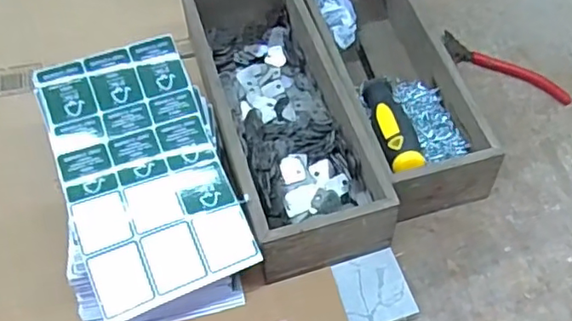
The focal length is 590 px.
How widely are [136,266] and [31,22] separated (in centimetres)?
36.2

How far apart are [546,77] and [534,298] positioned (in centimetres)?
25.3

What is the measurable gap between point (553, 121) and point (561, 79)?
0.06m

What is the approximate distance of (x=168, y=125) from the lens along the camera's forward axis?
46.2 centimetres

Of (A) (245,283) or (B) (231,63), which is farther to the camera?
(B) (231,63)

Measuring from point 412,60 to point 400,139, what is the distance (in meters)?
0.16

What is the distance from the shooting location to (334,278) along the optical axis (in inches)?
17.40

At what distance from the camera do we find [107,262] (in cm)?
39.3

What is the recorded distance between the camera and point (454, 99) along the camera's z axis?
497mm

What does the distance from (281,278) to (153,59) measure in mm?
197

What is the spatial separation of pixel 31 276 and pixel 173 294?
133mm

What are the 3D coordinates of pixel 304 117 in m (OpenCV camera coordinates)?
(0.017, -0.037, 0.514)

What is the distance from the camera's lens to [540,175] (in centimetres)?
49.8

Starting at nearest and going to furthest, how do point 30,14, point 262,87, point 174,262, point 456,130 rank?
point 174,262 < point 456,130 < point 262,87 < point 30,14

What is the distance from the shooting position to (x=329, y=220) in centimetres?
40.2

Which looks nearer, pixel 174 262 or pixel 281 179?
pixel 174 262

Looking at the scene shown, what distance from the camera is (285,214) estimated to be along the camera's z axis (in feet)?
1.43

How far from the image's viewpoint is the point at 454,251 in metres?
0.46

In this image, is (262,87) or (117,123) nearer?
(117,123)

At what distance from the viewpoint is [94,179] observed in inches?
17.19

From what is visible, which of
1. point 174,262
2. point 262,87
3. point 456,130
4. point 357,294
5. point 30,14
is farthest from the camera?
point 30,14

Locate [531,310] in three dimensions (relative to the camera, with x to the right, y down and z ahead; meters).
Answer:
(0.188, 0.115, 0.425)

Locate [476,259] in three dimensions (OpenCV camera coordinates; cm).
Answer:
(15.3, 8.0, 45.6)
